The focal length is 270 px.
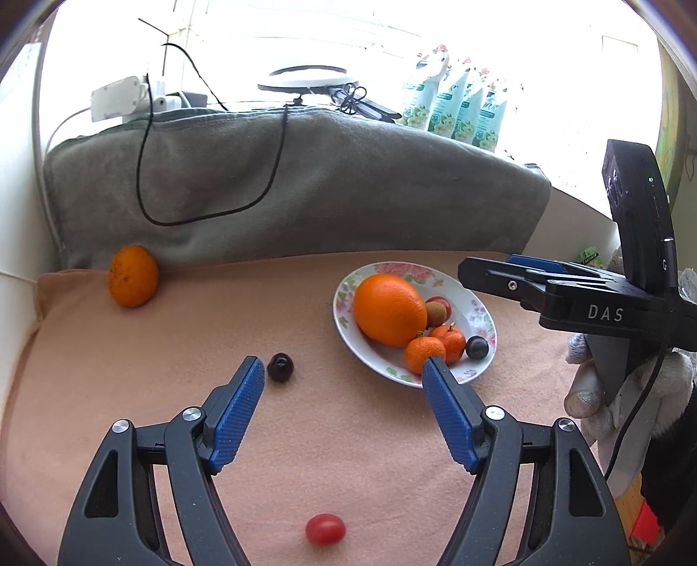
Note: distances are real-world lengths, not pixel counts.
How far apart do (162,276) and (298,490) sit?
29.5 centimetres

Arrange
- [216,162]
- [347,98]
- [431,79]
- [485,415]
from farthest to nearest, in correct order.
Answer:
1. [431,79]
2. [347,98]
3. [216,162]
4. [485,415]

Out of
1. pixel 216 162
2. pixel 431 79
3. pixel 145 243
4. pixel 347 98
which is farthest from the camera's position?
pixel 431 79

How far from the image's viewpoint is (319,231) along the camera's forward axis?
1.043ft

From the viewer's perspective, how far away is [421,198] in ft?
1.10

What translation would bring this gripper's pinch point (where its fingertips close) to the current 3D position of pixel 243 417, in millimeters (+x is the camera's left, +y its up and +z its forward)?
(36, -12, -45)

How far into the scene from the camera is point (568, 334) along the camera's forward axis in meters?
0.31

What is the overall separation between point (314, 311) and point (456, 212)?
0.853 ft

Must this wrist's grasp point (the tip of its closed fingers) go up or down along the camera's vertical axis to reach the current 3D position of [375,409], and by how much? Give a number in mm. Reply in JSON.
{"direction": "down", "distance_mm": 66}

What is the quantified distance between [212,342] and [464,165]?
1.249 feet

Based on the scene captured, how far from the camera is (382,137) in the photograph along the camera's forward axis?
271 millimetres

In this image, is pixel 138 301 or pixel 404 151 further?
pixel 404 151

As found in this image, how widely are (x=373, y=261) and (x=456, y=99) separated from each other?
398mm

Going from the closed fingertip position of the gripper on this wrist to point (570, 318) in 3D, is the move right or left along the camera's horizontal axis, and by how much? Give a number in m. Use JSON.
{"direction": "right", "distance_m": 0.092}

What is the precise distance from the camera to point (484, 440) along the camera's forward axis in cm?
6.5

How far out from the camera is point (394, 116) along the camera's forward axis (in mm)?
300

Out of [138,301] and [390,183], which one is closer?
[138,301]

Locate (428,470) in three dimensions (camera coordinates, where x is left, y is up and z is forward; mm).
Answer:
(-66, -139, 165)

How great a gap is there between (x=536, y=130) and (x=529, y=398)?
1640mm

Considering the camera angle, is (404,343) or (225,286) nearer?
(404,343)

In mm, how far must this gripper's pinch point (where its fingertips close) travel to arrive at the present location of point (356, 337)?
114

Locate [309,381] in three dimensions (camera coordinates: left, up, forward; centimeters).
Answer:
(3.0, -8.0, 22.3)

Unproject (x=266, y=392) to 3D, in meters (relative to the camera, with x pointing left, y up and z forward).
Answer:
(0.065, -0.086, 0.208)

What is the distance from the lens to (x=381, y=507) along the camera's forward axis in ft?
0.46

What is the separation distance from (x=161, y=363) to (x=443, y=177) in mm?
397

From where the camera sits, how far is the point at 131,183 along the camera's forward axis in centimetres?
21.5

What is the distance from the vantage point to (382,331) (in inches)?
9.20
